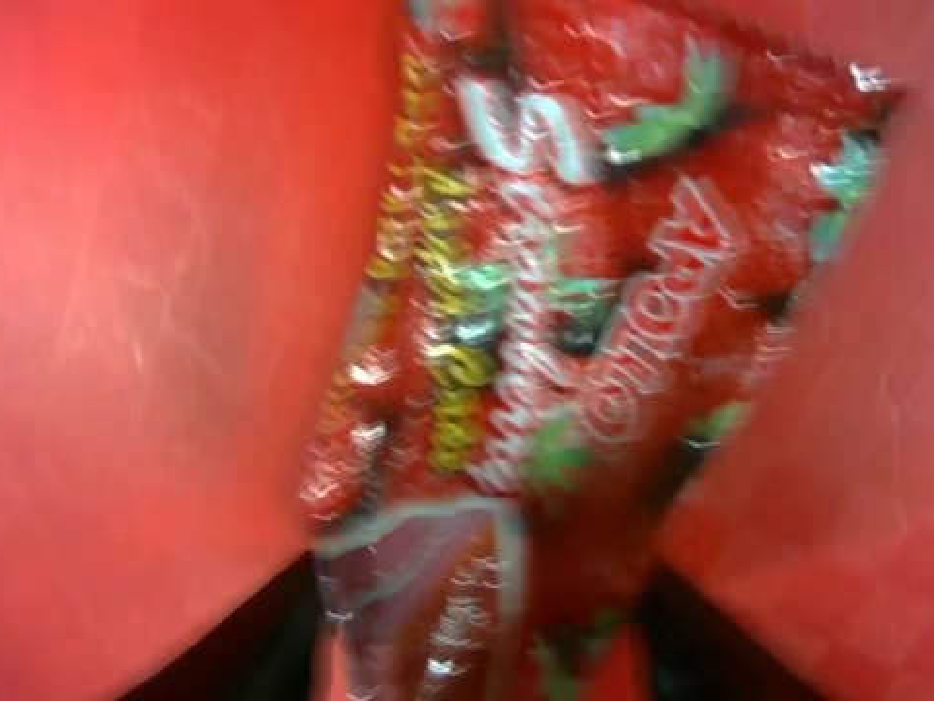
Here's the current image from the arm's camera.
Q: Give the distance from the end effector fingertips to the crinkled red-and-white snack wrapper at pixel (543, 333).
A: ~4.0cm
